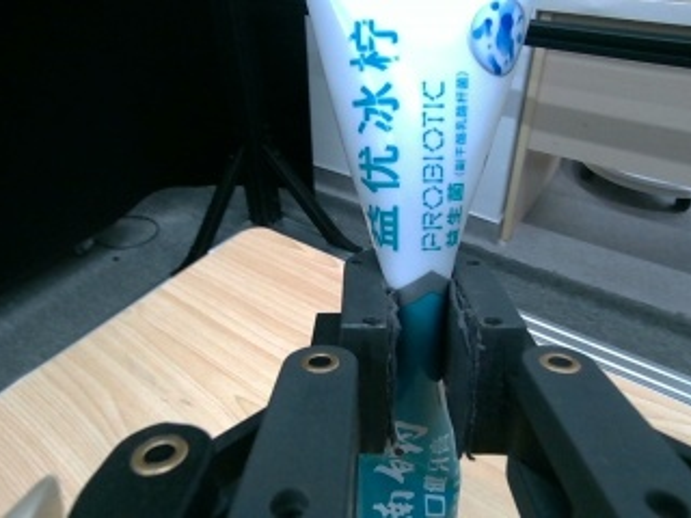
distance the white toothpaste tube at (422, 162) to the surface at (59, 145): 1.55 m
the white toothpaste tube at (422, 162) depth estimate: 0.08 m
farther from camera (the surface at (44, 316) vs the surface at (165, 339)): the surface at (44, 316)
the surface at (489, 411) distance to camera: 0.08 m
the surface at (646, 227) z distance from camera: 1.49 m
